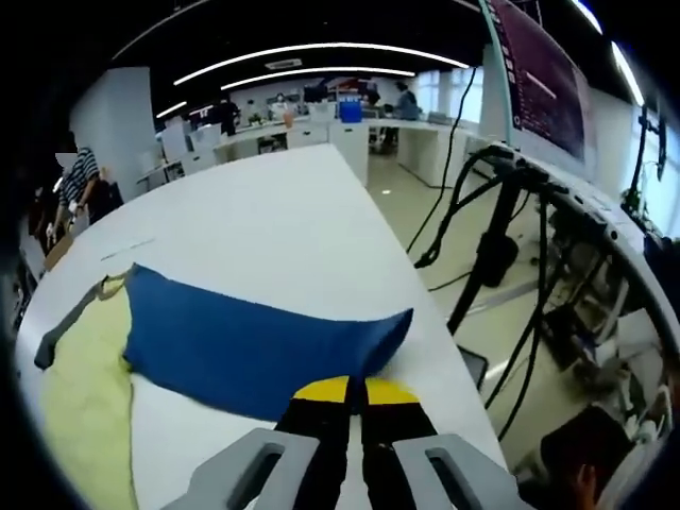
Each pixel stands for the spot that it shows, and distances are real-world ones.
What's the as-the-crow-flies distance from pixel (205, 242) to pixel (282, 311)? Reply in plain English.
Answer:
Pixel (205, 242) and pixel (282, 311) are 22.8cm apart.
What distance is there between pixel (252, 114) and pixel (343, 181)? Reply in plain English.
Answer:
As the crow flies, pixel (252, 114) to pixel (343, 181) is 498.7cm.
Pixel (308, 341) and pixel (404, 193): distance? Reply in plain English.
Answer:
Between pixel (308, 341) and pixel (404, 193), the distance is 240.0cm.
